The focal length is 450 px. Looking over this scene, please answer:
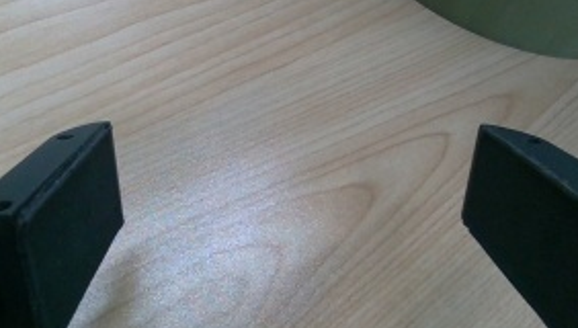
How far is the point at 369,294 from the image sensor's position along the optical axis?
4.82 inches

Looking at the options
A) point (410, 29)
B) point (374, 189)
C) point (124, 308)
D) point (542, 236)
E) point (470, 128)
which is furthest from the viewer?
point (410, 29)

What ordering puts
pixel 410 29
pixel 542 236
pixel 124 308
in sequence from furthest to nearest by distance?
pixel 410 29, pixel 124 308, pixel 542 236

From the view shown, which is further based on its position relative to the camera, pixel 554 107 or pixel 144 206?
pixel 554 107

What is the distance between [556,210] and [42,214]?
0.085 metres

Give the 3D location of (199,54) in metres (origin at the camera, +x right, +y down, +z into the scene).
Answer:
(-0.032, -0.040, 0.160)

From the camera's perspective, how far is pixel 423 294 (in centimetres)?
12.5

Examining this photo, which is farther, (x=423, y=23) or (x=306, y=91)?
(x=423, y=23)

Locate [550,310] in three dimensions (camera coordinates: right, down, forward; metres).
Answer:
(0.046, 0.026, 0.081)

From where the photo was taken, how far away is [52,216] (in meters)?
0.070

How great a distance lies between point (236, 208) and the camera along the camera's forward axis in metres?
0.129

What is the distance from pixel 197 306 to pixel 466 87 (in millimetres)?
130

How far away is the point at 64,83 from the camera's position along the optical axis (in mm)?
141

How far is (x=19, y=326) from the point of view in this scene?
6.8 cm

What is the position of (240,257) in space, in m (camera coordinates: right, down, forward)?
(-0.013, 0.025, 0.121)

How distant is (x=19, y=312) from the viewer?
67 mm

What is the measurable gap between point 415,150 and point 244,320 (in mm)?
81

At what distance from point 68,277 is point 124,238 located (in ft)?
0.137

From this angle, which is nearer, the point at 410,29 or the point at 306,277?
the point at 306,277

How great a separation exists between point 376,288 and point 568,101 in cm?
12.2

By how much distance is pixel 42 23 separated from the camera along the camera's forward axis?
154mm

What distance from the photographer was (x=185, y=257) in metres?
0.118

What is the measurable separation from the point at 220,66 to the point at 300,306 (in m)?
0.088
